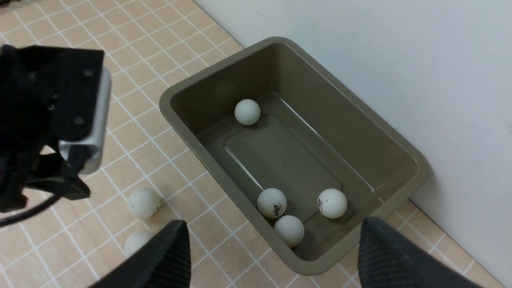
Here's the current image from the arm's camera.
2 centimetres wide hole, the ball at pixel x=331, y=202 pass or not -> no
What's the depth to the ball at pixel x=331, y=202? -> 0.476 metres
